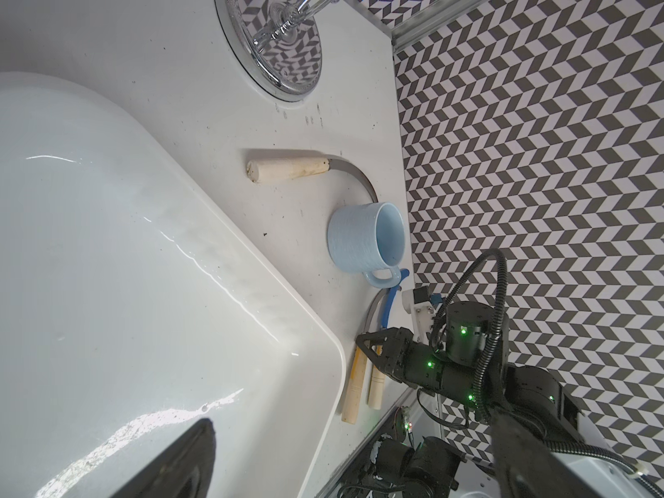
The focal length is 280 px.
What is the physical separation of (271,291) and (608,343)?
62.1 cm

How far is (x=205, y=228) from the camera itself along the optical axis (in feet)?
0.804

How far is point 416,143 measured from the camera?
2.196ft

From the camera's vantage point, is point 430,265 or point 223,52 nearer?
point 223,52

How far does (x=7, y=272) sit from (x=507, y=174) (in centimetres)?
70.1

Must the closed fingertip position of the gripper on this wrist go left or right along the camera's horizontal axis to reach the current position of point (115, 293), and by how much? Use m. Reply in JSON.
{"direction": "left", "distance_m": 0.180}

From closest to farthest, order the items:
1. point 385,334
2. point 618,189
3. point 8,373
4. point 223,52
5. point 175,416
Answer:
point 8,373 < point 175,416 < point 223,52 < point 385,334 < point 618,189

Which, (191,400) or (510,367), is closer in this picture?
(191,400)

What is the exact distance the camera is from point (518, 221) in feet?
1.846

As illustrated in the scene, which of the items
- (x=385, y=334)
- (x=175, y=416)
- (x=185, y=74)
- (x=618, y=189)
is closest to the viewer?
(x=175, y=416)

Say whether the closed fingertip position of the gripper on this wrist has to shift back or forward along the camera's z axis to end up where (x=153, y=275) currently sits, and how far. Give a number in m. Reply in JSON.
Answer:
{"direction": "forward", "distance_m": 0.160}

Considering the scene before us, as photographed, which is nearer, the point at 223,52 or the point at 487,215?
the point at 223,52

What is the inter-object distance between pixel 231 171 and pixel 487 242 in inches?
21.31

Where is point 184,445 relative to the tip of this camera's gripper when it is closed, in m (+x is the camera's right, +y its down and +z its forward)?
(-0.045, -0.002, -0.013)

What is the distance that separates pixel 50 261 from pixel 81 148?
8.0cm

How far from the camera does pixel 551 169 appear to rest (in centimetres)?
51.7

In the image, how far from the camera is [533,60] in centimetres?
51.2

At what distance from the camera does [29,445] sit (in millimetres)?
189

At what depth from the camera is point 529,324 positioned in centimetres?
58.1

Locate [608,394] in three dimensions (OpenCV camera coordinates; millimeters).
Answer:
(532, 262, 508)

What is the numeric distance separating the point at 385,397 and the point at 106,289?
1.625 ft

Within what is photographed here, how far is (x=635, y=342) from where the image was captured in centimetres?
46.8

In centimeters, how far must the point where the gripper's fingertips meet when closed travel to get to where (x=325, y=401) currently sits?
26.6

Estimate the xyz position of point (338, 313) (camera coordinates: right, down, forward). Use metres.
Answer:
(0.012, 0.100, 0.451)

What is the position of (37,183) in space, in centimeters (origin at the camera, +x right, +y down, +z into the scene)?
(-20.7, -4.2, 20.2)

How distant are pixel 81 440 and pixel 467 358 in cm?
37.7

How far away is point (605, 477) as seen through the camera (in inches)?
10.23
